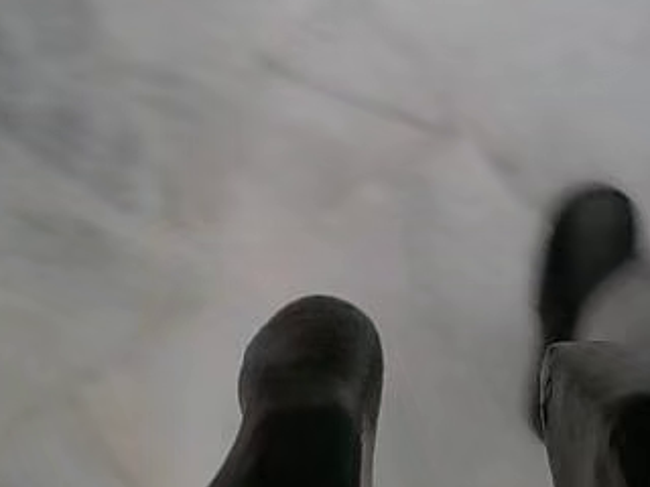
Compute the depth of the spot at (579, 358) in camera coordinates.
9.1 cm from the camera.
Tell me the distance from the viewpoint to the spot at (425, 59).
About 57.4 cm from the camera.
i need the depth for the spot at (82, 102)
It's about 61.3 cm away.
